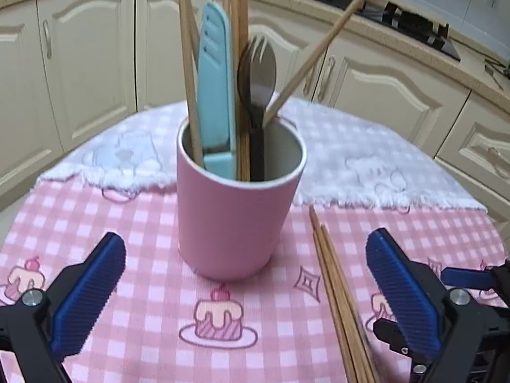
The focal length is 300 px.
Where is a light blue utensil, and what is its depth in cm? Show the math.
Location: (216, 86)
Endpoints: (196, 90), (235, 90)
Size in the image = 235 - 196 = 39 px
Actual size ≈ 2.5 cm
Depth = focal length * actual size / size in the image = 300 * 2.5 / 39 = 19.2 cm
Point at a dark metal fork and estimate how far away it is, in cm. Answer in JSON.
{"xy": [258, 82], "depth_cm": 20.0}
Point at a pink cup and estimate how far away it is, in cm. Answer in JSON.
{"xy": [239, 208], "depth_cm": 16.2}
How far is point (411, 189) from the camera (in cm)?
33.3
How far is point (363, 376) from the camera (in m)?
0.162
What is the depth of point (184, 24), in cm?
17.8
